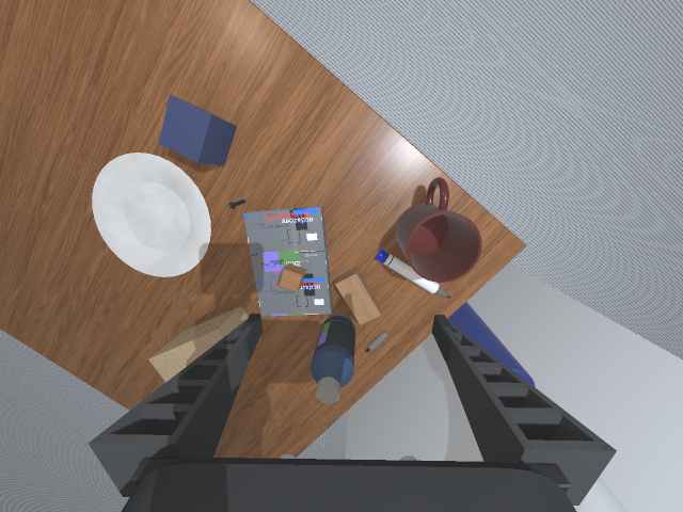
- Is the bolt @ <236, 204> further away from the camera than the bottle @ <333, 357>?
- yep
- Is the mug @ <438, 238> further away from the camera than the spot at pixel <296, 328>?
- nope
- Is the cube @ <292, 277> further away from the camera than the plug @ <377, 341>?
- nope
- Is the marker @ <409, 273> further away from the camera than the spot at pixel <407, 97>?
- nope
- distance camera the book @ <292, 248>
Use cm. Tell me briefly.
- The z-distance from the camera to the book @ <292, 248> is 39.5 centimeters.
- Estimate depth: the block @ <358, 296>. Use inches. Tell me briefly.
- The range from the camera to the block @ <358, 296> is 15.7 inches.
